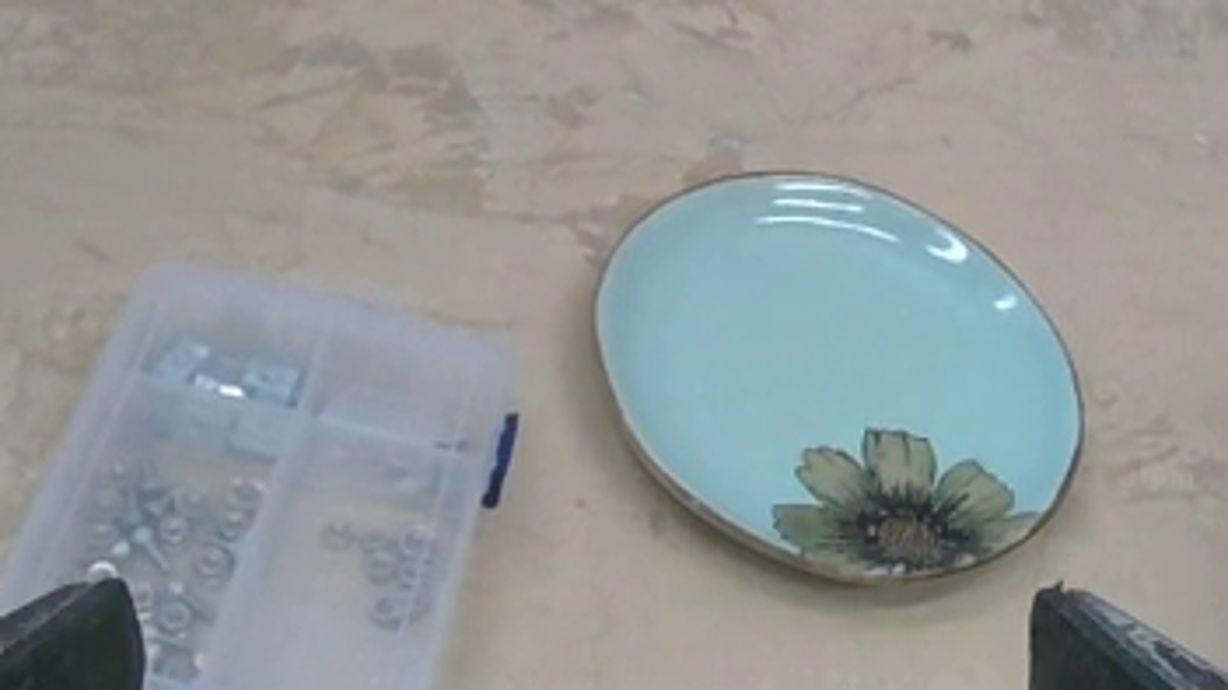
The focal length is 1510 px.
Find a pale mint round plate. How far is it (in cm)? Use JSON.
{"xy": [834, 359], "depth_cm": 61.7}
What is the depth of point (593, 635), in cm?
52.7
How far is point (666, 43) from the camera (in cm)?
72.3
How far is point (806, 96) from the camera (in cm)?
72.2
